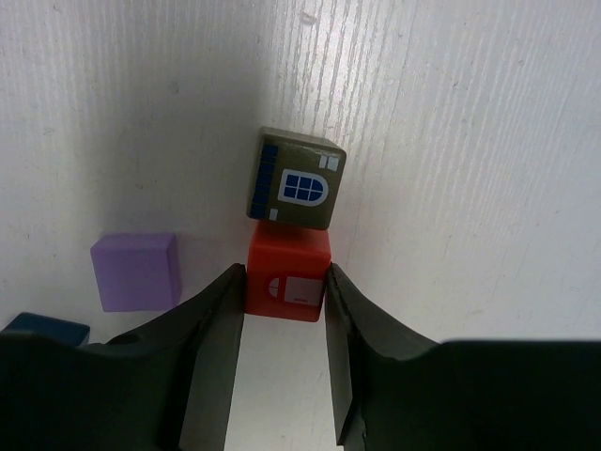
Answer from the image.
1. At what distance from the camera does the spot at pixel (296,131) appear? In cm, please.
15 cm
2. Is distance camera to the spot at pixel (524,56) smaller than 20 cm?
Yep
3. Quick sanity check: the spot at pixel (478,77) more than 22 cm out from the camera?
Nope
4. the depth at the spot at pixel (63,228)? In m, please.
0.15 m
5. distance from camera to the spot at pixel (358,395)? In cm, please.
6 cm
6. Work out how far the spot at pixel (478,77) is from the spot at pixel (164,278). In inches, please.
6 in
